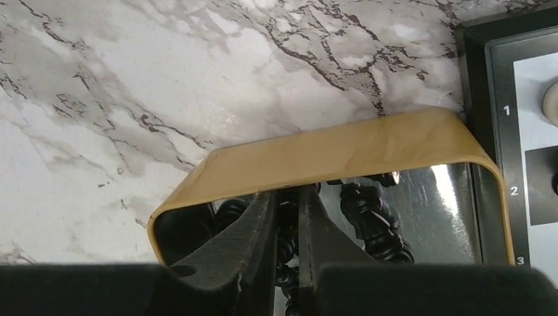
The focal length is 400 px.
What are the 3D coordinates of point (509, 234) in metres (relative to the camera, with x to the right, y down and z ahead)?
(0.069, 0.023, 0.115)

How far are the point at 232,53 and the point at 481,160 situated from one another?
10.1 centimetres

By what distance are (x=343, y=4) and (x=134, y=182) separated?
0.12 metres

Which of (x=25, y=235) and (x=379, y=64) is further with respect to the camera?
(x=25, y=235)

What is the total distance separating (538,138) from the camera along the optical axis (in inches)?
5.25

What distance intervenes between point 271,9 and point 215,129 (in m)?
0.06

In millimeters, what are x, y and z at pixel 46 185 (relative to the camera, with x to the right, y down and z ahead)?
(-114, 13, 206)

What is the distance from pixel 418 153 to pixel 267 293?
5.8 centimetres

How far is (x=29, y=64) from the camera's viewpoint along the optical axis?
0.18m

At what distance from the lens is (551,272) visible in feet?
0.50

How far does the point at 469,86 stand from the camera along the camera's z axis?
13.6 cm

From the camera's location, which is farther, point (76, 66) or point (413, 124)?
point (76, 66)

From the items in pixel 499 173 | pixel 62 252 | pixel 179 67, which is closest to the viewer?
pixel 499 173

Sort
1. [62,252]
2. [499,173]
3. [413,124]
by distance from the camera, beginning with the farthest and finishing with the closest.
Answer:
1. [62,252]
2. [413,124]
3. [499,173]

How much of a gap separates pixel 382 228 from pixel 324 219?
6.6cm

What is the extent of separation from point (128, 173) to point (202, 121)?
48mm

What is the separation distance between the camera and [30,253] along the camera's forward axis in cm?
22.7

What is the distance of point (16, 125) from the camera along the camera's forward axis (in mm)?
196

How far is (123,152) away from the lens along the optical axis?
0.623ft

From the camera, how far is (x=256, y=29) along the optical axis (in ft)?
0.51

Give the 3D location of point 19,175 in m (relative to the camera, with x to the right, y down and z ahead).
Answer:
(-0.127, 0.008, 0.207)

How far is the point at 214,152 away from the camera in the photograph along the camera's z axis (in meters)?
0.18

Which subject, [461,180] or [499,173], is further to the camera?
[461,180]
